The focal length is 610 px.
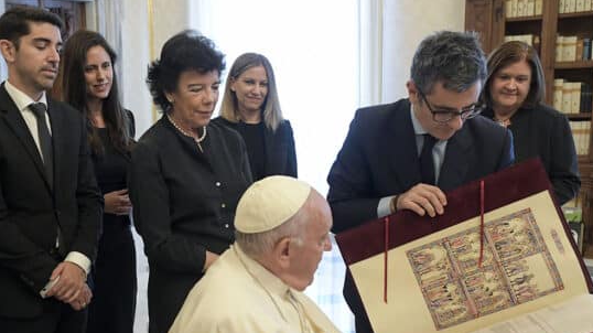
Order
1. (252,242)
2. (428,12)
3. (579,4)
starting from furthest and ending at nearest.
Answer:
(428,12) → (579,4) → (252,242)

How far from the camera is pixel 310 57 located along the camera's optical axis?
20.9 feet

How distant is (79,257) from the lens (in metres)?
2.06

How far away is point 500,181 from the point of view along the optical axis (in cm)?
142

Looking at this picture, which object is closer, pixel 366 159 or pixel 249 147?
pixel 366 159

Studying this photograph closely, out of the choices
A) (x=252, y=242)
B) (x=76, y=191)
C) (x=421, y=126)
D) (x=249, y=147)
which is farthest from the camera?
(x=249, y=147)

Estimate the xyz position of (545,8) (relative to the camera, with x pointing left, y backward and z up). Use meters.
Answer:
(-2.16, -5.26, 1.38)

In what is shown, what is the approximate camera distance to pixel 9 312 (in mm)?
1939

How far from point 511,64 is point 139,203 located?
1570 millimetres

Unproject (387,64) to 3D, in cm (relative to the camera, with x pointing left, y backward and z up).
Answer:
(-95, -631, 106)

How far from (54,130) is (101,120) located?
0.52m

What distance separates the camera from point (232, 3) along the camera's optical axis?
6608mm

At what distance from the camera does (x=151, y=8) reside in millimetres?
6568

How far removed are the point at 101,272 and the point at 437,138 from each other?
1.49 metres

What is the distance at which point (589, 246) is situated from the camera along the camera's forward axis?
5.26 meters

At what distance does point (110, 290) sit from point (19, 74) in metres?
0.92

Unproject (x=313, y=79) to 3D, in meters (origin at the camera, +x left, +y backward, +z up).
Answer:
(-0.18, -6.37, 0.91)

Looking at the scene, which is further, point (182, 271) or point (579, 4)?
point (579, 4)

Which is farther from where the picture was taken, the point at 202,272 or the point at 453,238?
the point at 202,272

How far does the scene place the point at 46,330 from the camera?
200 centimetres

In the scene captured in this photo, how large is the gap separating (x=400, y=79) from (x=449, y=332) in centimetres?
515

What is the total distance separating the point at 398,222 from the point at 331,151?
5.01 meters

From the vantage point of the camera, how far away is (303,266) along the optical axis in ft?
4.30
